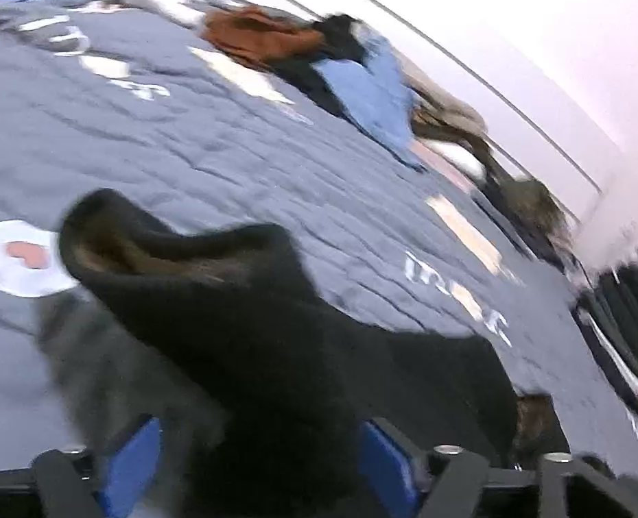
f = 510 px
Q1. Find the distance between the point at (x=575, y=342) and the camera.
A1. Maybe 0.940 metres.

Q2. How far is the point at (x=238, y=205) to the point at (x=293, y=203)?
A2. ~0.095 metres

Q3. Depth comparison between the point at (x=540, y=117) and the point at (x=238, y=205): which is farther?
A3. The point at (x=540, y=117) is the farther one.

Q4. I want to know how far the point at (x=293, y=203) is from the camera.
A4. 0.551 metres or so.

Q5. Depth to the point at (x=417, y=137), please.
A5. 1.561 metres or so.

Q6. Which is nearer in depth, the point at (x=510, y=275) or the point at (x=178, y=69)?
A6. The nearer one is the point at (x=178, y=69).

Q7. Compute the norm of the vector from the point at (x=575, y=342) to the point at (x=417, y=137).
A7. That's roughly 0.850 metres.

Q8. Estimate the real-world distance between the point at (x=540, y=117) and the point at (x=510, y=275).
A8. About 1.057 metres apart.

